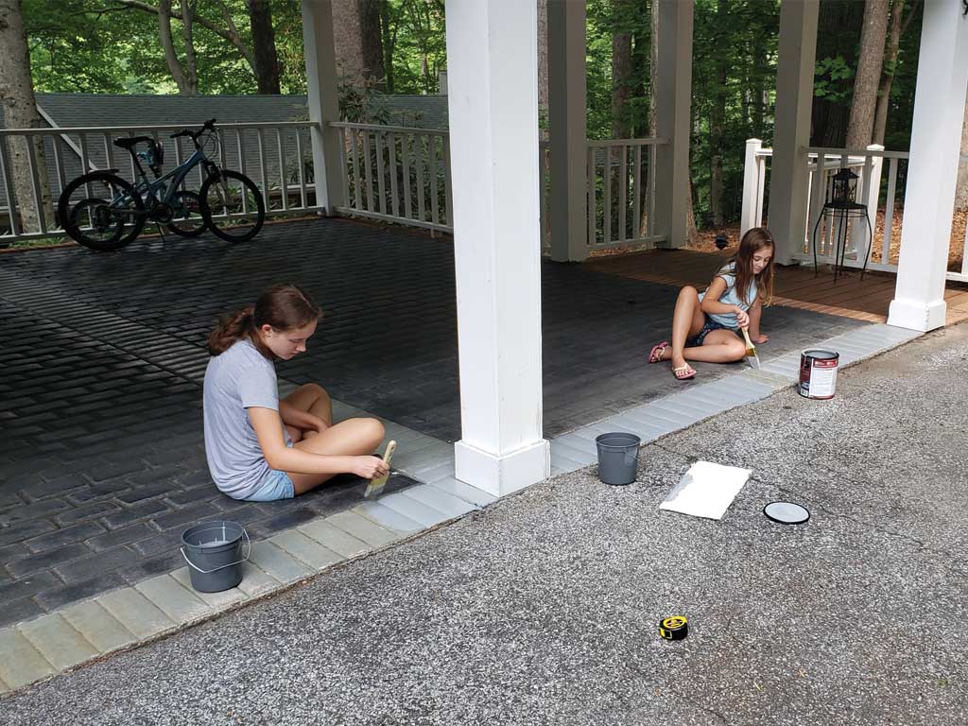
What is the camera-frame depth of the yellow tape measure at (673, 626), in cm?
228.3
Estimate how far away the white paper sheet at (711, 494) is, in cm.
317.4
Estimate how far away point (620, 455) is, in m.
3.215
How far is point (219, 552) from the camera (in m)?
2.500
